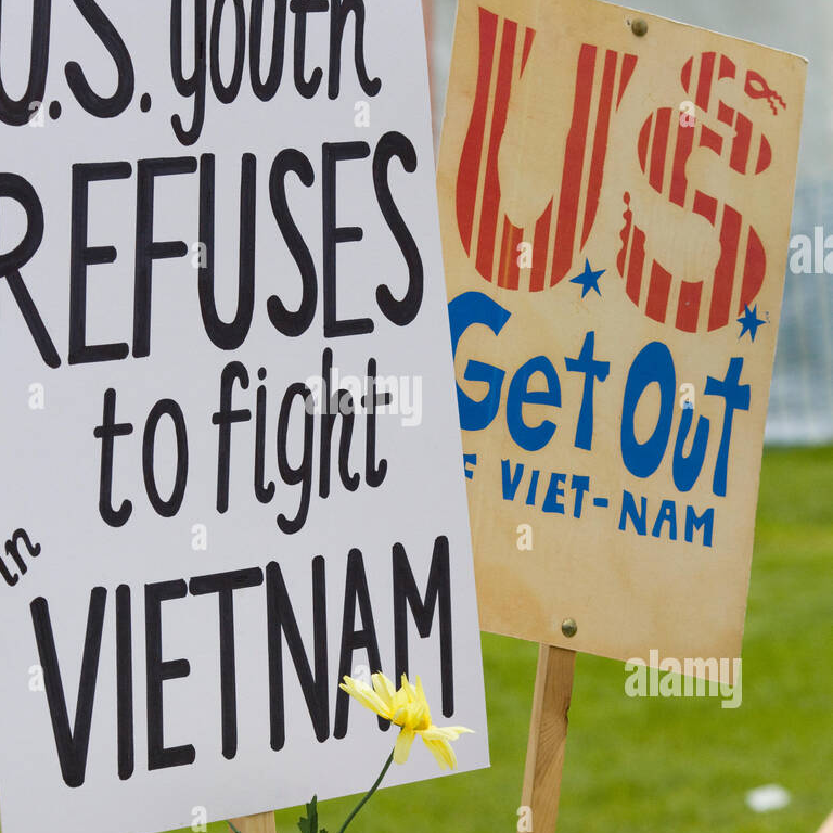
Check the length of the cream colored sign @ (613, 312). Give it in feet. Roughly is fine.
2 ft
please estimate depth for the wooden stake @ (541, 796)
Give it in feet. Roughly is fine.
7 ft
